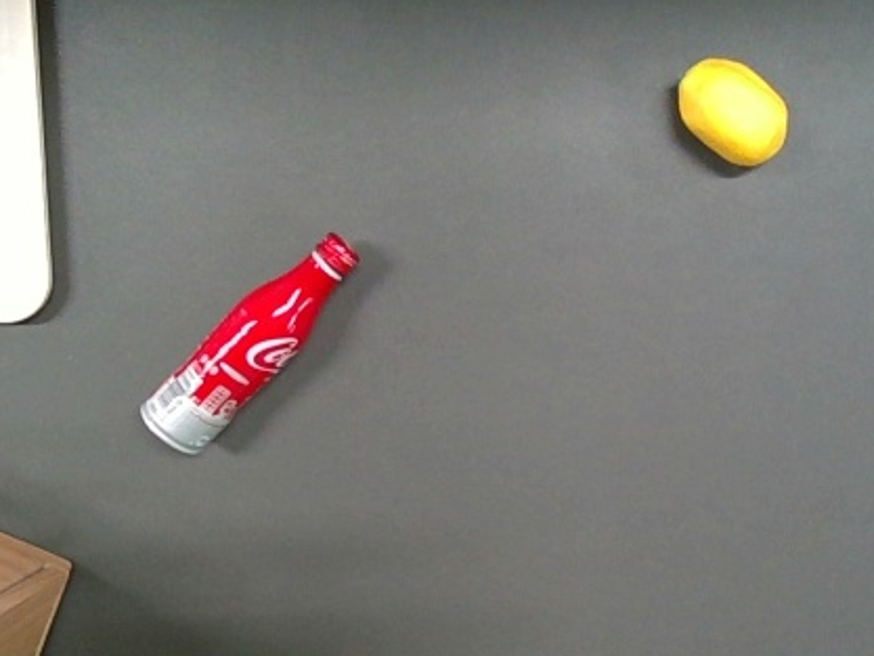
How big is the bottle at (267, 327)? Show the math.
True span ≈ 19.6 cm
Opposite edges: (162, 440), (346, 243)
Apparent span = √((346 − 162)² + (440 − 243)²) = 270 px
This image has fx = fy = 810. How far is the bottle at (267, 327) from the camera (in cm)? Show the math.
Depth = focal length × true span ÷ apparent span = 810 × 19.6 ÷ 270 = 58.8 cm
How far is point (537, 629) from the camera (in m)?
0.637
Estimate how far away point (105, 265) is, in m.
0.587
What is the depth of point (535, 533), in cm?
62.4
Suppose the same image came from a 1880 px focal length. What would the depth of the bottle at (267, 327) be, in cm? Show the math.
Depth = focal length × true span ÷ apparent span = 1880 × 19.6 ÷ 270 = 136.5 cm
